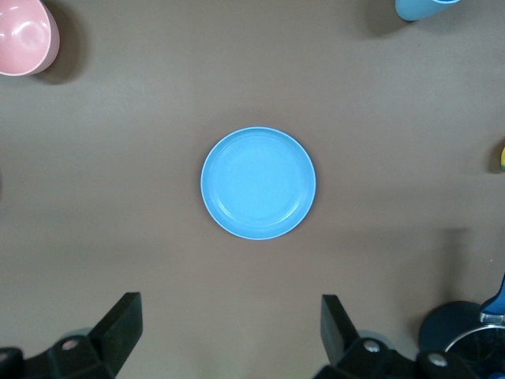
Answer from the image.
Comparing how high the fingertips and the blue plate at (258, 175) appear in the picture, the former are lower.
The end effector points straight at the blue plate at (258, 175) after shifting 2.1 cm to the right and 4.2 cm up.
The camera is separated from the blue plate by 54.0 cm.
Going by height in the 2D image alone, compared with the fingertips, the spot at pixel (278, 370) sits lower.
